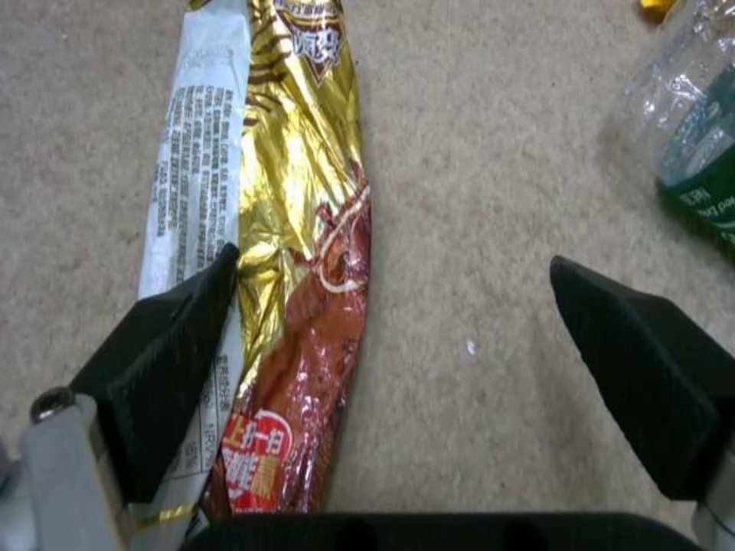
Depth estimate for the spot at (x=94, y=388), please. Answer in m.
0.070 m
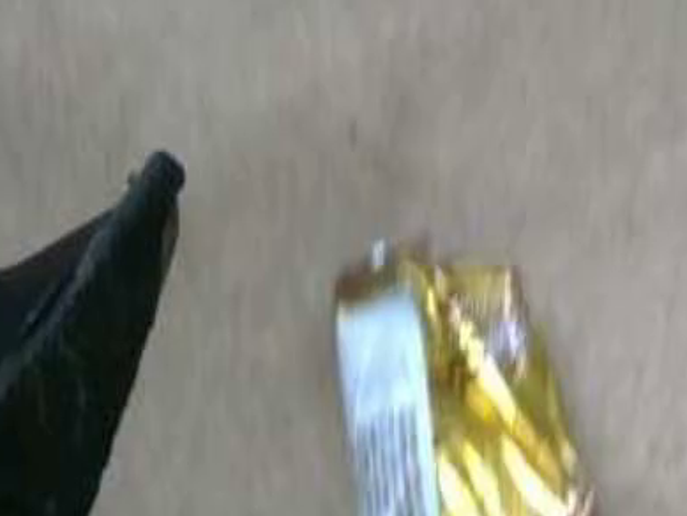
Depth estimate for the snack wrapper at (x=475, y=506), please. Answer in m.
0.240 m
